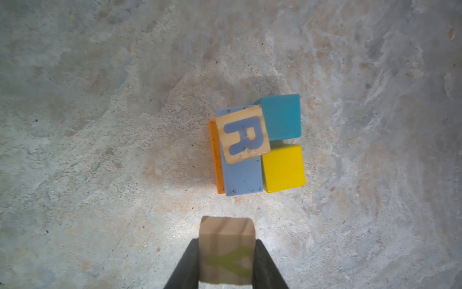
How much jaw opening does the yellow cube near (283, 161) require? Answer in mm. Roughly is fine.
30 millimeters
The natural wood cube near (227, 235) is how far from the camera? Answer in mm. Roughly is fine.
82 millimeters
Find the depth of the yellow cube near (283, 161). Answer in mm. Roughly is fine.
119 millimeters
